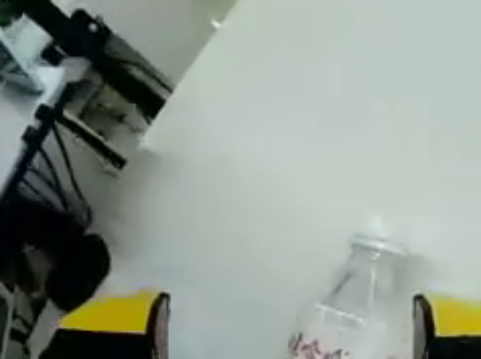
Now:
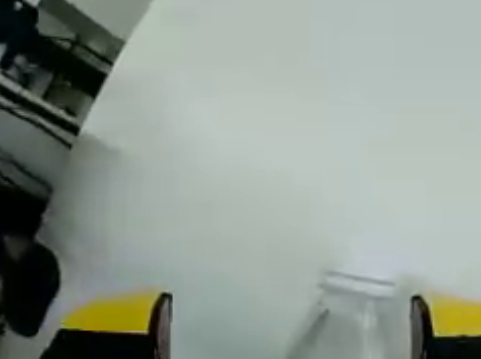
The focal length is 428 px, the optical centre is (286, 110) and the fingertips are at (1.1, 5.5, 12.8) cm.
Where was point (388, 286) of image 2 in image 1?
[401, 248]
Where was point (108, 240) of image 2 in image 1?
[155, 232]
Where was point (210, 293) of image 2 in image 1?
[239, 275]
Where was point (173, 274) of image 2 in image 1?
[209, 261]
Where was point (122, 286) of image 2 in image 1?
[169, 270]
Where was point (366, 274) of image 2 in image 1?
[385, 236]
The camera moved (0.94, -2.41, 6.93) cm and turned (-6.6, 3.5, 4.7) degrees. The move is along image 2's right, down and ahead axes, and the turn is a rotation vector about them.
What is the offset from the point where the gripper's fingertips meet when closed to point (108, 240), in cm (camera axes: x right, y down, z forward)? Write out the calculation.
Match in image 1: (155, 232)
Lens distortion: too large to triangulate
Depth ~ 31.3 cm
Right of the camera ~ -14.4 cm
Down from the camera ~ 10.5 cm
From the fingertips = (right, down, depth) - fingertips = (-14.4, 10.5, 31.3) - (1.1, 5.5, 12.8) = (-15.5, 5.0, 18.5) cm
Between the fingers? no
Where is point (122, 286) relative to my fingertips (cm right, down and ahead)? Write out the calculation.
Match in image 1: (169, 270)
Lens distortion: too large to triangulate
Depth ~ 28.0 cm
Right of the camera ~ -12.1 cm
Down from the camera ~ 13.1 cm
From the fingertips = (right, down, depth) - fingertips = (-12.1, 13.1, 28.0) - (1.1, 5.5, 12.8) = (-13.2, 7.6, 15.2) cm
Between the fingers? no
